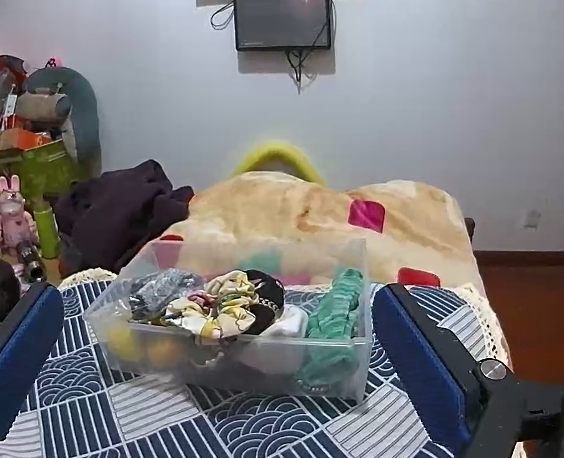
(1) Camera distance of the beige blanket seen at column 290, row 206? A rough figure will do.
Solution: 0.9 m
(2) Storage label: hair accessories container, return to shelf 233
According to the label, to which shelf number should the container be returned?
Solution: Shelf 233
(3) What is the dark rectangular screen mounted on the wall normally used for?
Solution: Displaying video or images
(4) Quick one: depth of the point at column 144, row 54? A rough figure will do.
Solution: 1.6 m
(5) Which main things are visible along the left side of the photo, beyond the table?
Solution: Pink rabbit figure, green bottle, dark purple cloth
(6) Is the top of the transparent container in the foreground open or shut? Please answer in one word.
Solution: Open
